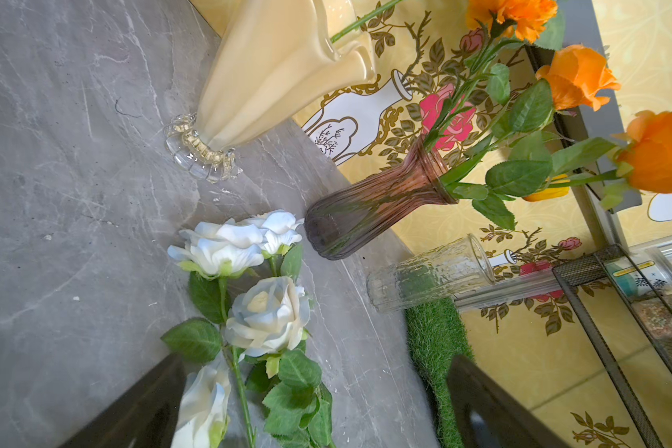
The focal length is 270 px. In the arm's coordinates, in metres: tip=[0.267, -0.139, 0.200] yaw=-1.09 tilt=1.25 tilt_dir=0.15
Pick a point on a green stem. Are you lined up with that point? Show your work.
Green stem: pixel (234, 363)
Going straight down, the gripper lands at: (131, 403)
Gap right in the image ≈ 0.078 m
Gap up in the image ≈ 0.035 m
Image right, in the arm's axes = (cos(yaw), sin(yaw)) = (cos(-1.09), sin(-1.09)) = (0.462, -0.887)
Image up, in the arm's axes = (-sin(yaw), cos(yaw)) = (0.887, 0.462)
Move = gap right × image right + gap up × image up = 0.078 × (0.462, -0.887) + 0.035 × (0.887, 0.462) = (0.067, -0.053) m
Target = tip + move = (0.267, -0.139) + (0.067, -0.053) = (0.334, -0.192) m
Length of the move = √(0.067² + (-0.053)²) = 0.085 m
Lined up (within 0.02 m)? 0.085 ≥ 0.02, so no
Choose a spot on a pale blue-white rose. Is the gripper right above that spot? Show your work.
Pale blue-white rose: pixel (268, 318)
Going straight down, the gripper lands at: (131, 403)
Gap right in the image ≈ 0.063 m
Gap up in the image ≈ 0.056 m
Image right, in the arm's axes = (cos(yaw), sin(yaw)) = (cos(-1.09), sin(-1.09)) = (0.462, -0.887)
Image up, in the arm's axes = (-sin(yaw), cos(yaw)) = (0.887, 0.462)
Move = gap right × image right + gap up × image up = 0.063 × (0.462, -0.887) + 0.056 × (0.887, 0.462) = (0.079, -0.030) m
Target = tip + move = (0.267, -0.139) + (0.079, -0.030) = (0.346, -0.169) m
Length of the move = √(0.079² + (-0.030)²) = 0.085 m
Lined up (within 0.02 m)? 0.085 ≥ 0.02, so no
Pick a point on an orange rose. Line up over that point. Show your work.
Orange rose: pixel (578, 75)
Going straight down, the gripper lands at: (131, 403)
Gap right in the image ≈ 0.232 m
Gap up in the image ≈ 0.275 m
Image right, in the arm's axes = (cos(yaw), sin(yaw)) = (cos(-1.09), sin(-1.09)) = (0.462, -0.887)
Image up, in the arm's axes = (-sin(yaw), cos(yaw)) = (0.887, 0.462)
Move = gap right × image right + gap up × image up = 0.232 × (0.462, -0.887) + 0.275 × (0.887, 0.462) = (0.351, -0.079) m
Target = tip + move = (0.267, -0.139) + (0.351, -0.079) = (0.618, -0.218) m
Length of the move = √(0.351² + (-0.079)²) = 0.360 m
Already lined up (within 0.02 m)? 0.360 ≥ 0.02, so no
